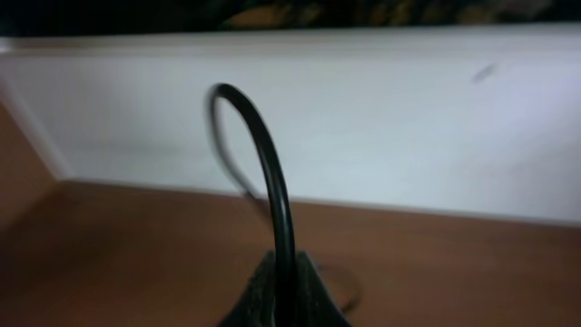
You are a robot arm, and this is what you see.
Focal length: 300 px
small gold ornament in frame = No.
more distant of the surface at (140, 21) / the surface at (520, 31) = surface at (140, 21)
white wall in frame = Yes.
